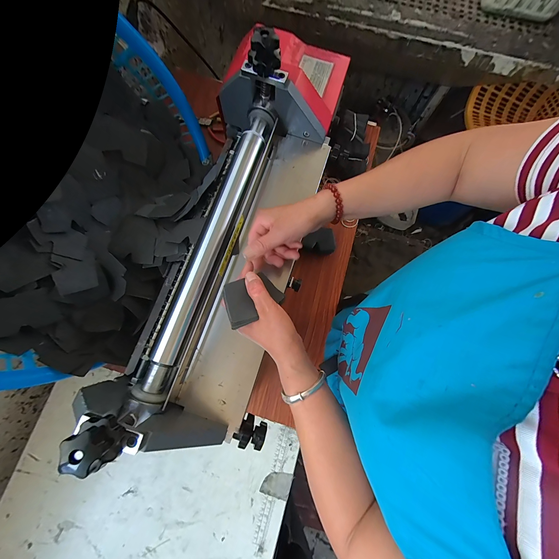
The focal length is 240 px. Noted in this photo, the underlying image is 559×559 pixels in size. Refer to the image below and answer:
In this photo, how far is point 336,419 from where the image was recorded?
0.937 ft

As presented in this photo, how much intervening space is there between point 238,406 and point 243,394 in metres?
0.02

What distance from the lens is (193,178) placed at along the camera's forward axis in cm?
53.7

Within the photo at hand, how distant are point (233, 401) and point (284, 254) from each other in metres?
0.23

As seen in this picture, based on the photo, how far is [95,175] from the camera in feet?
1.39

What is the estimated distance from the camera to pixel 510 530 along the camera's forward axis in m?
0.12

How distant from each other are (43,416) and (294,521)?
22.69 inches

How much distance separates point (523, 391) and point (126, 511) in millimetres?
688

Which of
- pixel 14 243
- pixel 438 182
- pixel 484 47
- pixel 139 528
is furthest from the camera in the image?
pixel 484 47

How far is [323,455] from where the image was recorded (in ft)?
0.89

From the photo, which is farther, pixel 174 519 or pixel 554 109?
pixel 554 109

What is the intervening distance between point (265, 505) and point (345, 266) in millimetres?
537

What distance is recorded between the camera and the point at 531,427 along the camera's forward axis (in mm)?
130

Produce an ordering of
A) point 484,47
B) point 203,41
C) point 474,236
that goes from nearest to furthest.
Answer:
point 474,236 < point 484,47 < point 203,41

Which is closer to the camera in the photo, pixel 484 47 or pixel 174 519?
pixel 174 519

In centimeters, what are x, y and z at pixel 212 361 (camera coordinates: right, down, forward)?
(-10.0, 12.3, 36.4)

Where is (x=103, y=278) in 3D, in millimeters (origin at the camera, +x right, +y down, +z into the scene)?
(-303, -2, 419)

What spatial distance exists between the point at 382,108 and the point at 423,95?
0.36 m

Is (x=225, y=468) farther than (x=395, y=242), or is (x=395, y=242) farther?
(x=395, y=242)

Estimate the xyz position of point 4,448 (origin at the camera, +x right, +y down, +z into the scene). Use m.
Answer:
(-0.610, 0.374, 0.539)

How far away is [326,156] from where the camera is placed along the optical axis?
0.46 m

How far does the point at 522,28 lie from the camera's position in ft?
2.17

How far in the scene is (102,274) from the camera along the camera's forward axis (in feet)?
1.37
